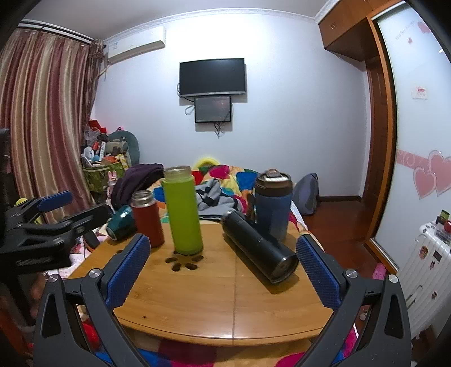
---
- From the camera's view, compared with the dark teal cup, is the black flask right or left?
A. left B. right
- B.
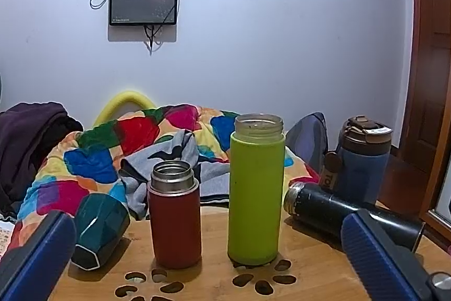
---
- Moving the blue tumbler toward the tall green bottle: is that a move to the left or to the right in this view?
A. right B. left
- B.
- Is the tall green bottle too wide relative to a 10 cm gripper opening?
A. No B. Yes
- A.
